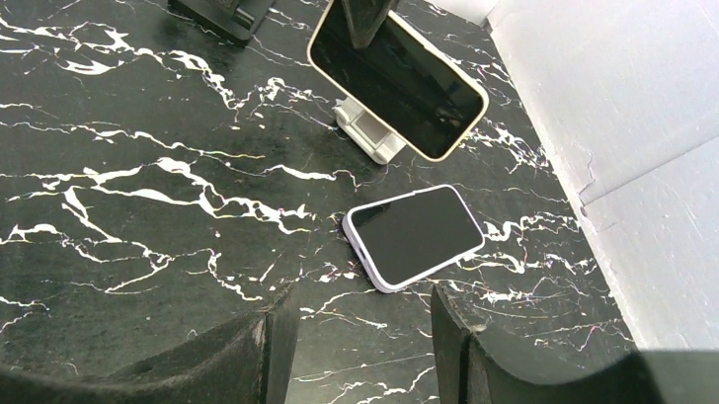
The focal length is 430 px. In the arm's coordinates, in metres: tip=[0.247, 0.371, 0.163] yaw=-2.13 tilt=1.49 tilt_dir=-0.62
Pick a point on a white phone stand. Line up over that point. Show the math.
White phone stand: pixel (368, 132)
Spot straight below the gripper: (236, 392)
Offset right in the image ~ 0.072 m
Offset up in the image ~ 0.237 m
Image right, in the arm's axes = (cos(yaw), sin(yaw)) = (cos(-2.13), sin(-2.13)) = (-0.531, -0.848)
Image up, in the arm's axes = (-sin(yaw), cos(yaw)) = (0.848, -0.531)
Move = offset right * image right + offset up * image up = 0.072 * (-0.531, -0.848) + 0.237 * (0.848, -0.531) = (0.163, -0.187) m
Target = tip + move = (0.247, 0.371) + (0.163, -0.187) = (0.410, 0.184) m
Length of the move = sqrt(0.163**2 + (-0.187)**2) = 0.248 m
Already lined up (within 0.02 m)? 0.248 >= 0.02, so no
